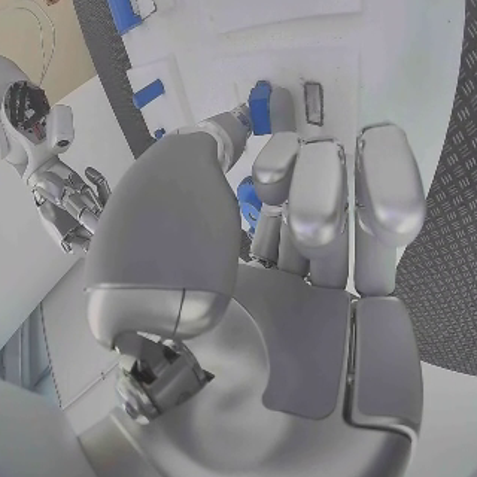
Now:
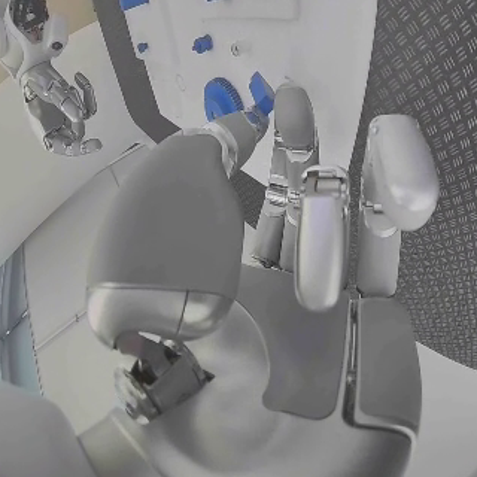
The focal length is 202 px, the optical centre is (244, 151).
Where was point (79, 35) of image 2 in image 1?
[81, 90]
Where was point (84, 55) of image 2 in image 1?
[87, 112]
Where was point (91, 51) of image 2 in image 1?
[94, 106]
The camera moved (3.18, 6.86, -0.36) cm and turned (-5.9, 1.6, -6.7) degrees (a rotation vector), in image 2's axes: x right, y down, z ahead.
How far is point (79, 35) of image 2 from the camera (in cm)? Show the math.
Same point in image 1: (81, 90)
Lens distortion: too large to triangulate
Estimated depth ≈ 99.1 cm
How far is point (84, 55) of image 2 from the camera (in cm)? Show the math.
Same point in image 1: (87, 112)
Lens distortion: too large to triangulate
Estimated depth ≈ 105.3 cm
